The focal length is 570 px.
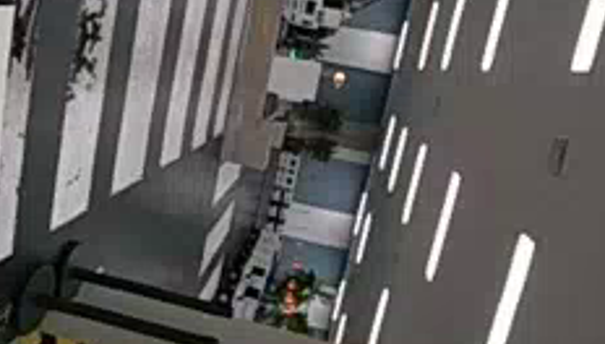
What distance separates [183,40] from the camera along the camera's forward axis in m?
4.021

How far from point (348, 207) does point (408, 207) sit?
6789 millimetres

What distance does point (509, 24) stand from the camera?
5.934 meters

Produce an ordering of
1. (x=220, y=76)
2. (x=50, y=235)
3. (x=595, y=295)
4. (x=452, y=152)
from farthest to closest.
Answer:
1. (x=452, y=152)
2. (x=220, y=76)
3. (x=595, y=295)
4. (x=50, y=235)

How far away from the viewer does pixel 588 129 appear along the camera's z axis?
378.2cm

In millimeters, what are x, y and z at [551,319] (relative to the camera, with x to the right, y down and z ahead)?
(1460, 878, 3663)

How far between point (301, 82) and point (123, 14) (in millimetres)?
6327

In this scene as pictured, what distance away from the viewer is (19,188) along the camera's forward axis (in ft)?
7.045

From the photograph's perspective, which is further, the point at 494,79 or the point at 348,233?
the point at 348,233

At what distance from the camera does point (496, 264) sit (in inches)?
189.27

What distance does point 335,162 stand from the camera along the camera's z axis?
15.650m

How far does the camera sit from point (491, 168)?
5467mm

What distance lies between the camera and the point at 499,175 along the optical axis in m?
5.203

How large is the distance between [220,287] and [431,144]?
4146 millimetres

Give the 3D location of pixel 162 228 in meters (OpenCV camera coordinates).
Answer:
(-1.195, 0.479, 4.722)

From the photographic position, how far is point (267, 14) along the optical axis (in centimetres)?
721.5

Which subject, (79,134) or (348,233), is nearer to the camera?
(79,134)

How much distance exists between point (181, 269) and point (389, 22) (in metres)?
10.808

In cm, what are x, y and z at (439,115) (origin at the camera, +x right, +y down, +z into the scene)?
(187.5, -79.8, 831.8)

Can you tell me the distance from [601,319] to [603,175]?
81.2cm

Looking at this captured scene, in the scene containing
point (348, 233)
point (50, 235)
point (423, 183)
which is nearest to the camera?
point (50, 235)

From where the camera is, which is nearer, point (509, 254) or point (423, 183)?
point (509, 254)

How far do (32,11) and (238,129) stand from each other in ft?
16.678
